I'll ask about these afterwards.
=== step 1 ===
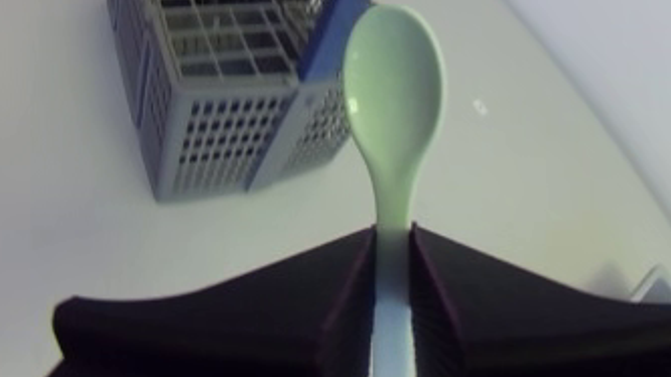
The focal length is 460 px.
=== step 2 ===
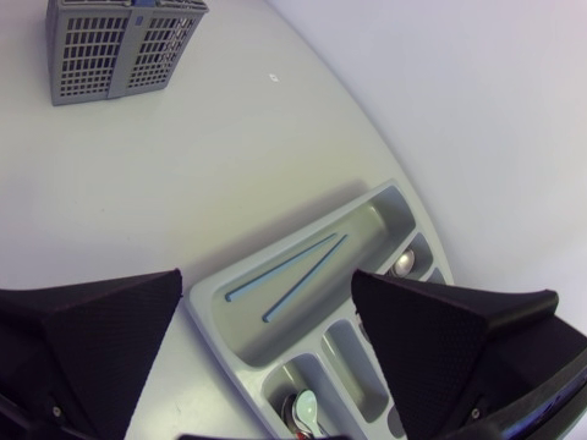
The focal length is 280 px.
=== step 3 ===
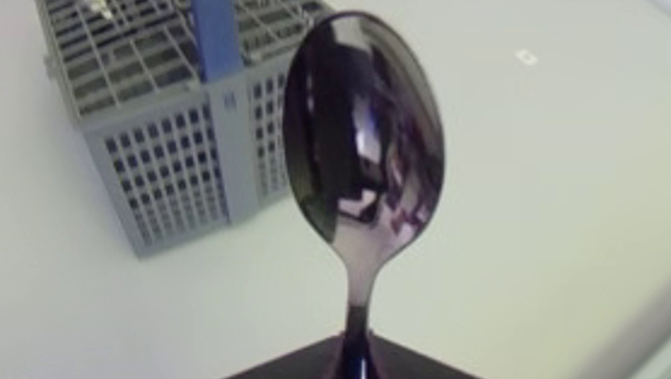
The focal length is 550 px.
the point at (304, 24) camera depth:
27.7 cm
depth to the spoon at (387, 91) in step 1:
9.8 cm
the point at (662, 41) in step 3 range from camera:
51.5 cm
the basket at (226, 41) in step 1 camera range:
22.1 cm
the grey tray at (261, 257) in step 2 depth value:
22.5 cm
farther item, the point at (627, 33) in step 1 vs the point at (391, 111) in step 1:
the point at (627, 33) in step 1
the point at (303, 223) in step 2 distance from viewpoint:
33.3 cm
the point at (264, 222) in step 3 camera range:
34.5 cm
